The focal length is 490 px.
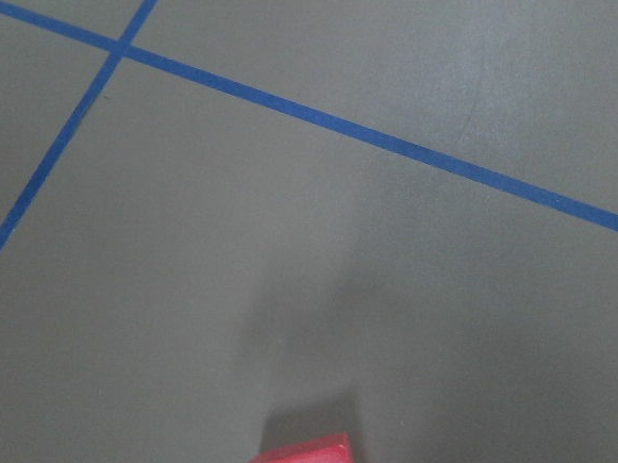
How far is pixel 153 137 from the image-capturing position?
1.085 feet

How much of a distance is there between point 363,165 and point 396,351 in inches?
4.61

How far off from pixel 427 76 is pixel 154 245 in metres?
0.210

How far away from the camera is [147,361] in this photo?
29.0cm

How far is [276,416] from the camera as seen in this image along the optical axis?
0.275 m

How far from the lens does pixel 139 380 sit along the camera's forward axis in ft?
0.941

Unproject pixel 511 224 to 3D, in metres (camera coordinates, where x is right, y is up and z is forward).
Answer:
(0.123, 0.005, 0.297)

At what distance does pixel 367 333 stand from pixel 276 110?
0.158m

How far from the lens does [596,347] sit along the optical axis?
27.4 cm

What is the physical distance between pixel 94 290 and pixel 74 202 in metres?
0.061

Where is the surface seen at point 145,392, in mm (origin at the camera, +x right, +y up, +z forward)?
(-95, -93, 285)

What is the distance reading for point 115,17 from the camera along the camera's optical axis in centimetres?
36.1

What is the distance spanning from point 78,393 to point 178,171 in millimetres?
147

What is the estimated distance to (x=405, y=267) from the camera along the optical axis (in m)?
0.294

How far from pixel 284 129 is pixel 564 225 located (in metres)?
0.184

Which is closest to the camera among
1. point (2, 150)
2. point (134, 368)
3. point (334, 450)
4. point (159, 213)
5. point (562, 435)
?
point (334, 450)

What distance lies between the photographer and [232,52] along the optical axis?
0.344m

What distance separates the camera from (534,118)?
1.032 ft

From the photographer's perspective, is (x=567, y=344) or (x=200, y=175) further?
(x=200, y=175)

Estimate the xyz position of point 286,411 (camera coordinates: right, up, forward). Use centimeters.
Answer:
(-1.3, -10.1, 27.6)

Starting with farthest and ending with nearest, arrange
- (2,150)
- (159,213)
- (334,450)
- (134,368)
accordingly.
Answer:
1. (2,150)
2. (159,213)
3. (134,368)
4. (334,450)

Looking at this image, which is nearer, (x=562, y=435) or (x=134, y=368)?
(x=562, y=435)

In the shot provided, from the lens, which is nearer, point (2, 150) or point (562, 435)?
point (562, 435)
